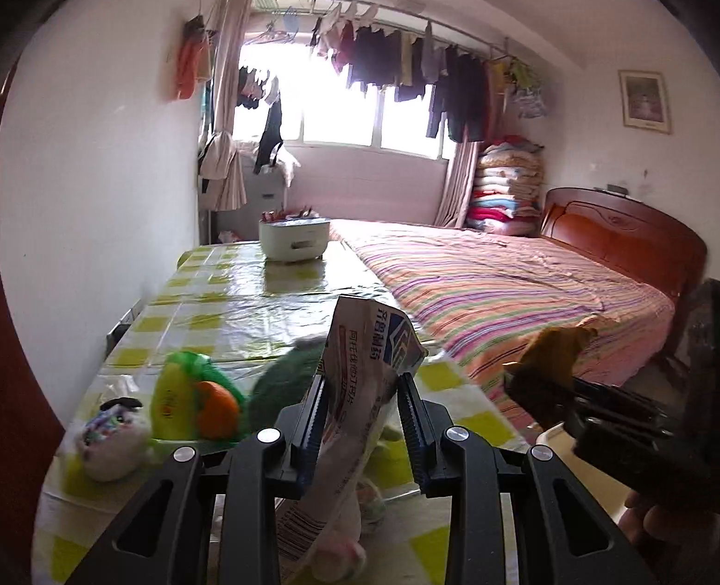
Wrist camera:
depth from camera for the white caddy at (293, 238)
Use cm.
76.2 cm

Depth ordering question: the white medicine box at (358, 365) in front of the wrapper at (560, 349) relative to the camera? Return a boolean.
true

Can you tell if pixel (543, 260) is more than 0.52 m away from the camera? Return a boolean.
true

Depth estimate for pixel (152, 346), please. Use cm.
36.2 cm

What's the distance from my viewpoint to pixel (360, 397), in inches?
4.1 in

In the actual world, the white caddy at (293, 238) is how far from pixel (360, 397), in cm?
70.8 cm

